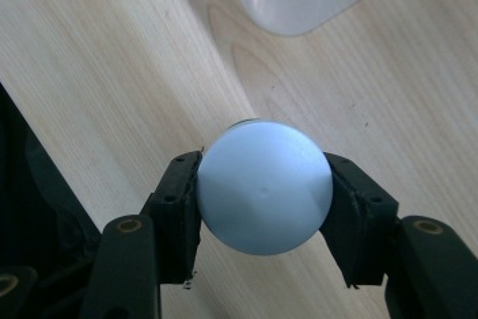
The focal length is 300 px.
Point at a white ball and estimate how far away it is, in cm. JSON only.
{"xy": [264, 173], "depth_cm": 8.4}
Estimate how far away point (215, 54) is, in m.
0.179
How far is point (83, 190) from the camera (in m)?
0.183
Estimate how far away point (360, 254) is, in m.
0.073
